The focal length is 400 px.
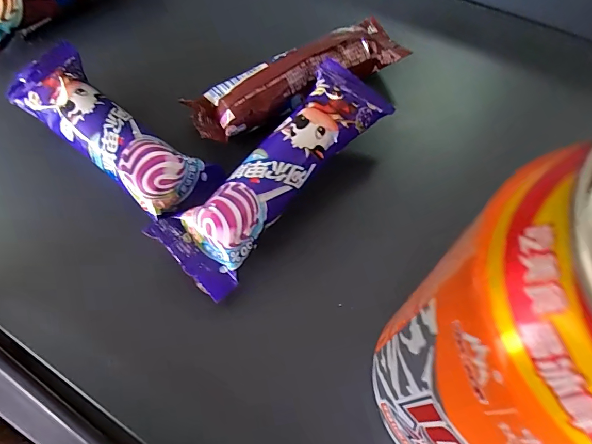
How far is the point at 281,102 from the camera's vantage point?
19.3 centimetres

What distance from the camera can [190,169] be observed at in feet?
0.560

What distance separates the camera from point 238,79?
0.190 m

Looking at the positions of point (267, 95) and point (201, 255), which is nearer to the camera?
point (201, 255)

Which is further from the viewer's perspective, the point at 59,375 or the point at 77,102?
the point at 77,102

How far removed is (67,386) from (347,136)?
150 millimetres

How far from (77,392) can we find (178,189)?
3.39 inches

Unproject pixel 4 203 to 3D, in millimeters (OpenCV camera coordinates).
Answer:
(-173, -11, 235)

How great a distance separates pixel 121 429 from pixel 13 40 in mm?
222

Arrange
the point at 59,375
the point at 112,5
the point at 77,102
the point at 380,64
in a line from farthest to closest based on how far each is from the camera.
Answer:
1. the point at 112,5
2. the point at 380,64
3. the point at 77,102
4. the point at 59,375

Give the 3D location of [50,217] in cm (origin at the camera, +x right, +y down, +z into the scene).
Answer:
(-13.8, -0.3, 22.3)

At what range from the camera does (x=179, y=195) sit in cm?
17.0

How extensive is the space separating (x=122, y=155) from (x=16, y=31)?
0.130 metres

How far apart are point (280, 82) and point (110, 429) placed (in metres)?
0.160

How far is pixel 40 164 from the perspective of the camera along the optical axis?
22.9 centimetres

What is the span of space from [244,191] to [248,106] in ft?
0.172

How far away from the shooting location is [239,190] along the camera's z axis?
157 millimetres

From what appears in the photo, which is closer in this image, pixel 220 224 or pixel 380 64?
pixel 220 224

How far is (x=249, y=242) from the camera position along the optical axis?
157mm

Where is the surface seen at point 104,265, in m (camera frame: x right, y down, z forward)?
(-0.102, 0.023, 0.211)

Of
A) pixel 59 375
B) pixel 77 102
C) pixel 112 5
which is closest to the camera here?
pixel 59 375

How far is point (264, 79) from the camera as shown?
187 mm

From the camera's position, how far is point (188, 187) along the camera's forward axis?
0.172 meters
